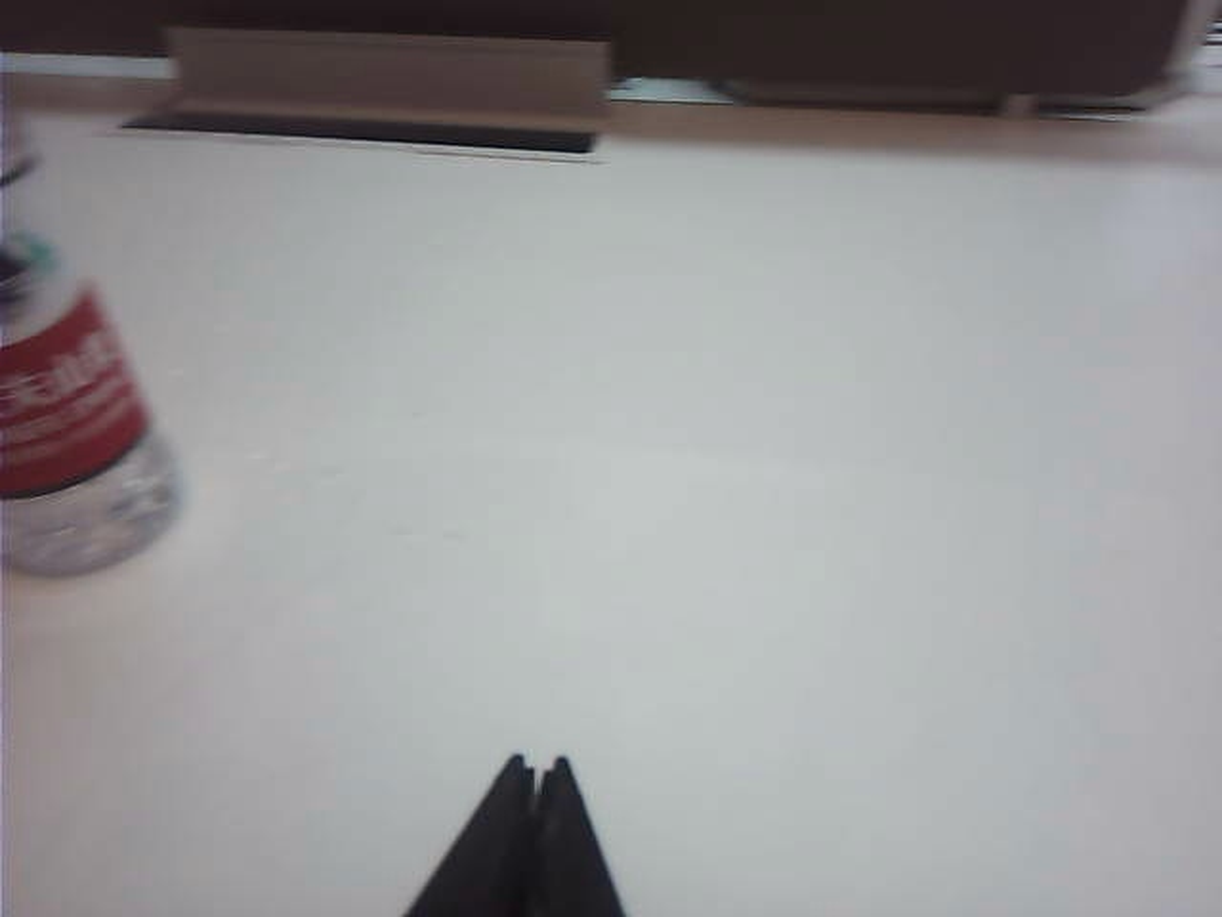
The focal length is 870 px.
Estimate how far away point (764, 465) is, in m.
0.34
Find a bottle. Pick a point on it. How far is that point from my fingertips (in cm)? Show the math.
Where the fingertips would meet: at (540, 794), depth ~ 9.6 cm
Bottle: at (86, 467), depth ~ 27.4 cm
Forward = object depth - fingertip depth = 27.4 - 9.6 = 17.8 cm
Right of the fingertips ~ -15.9 cm
Down from the fingertips ~ -3.4 cm
Straight-line distance = sqrt(forward**2 + right**2 + down**2) = sqrt(17.8**2 + (-15.9)**2 + (-3.4)**2) = 24.1 cm
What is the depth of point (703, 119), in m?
0.69
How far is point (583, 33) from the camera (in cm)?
69.7
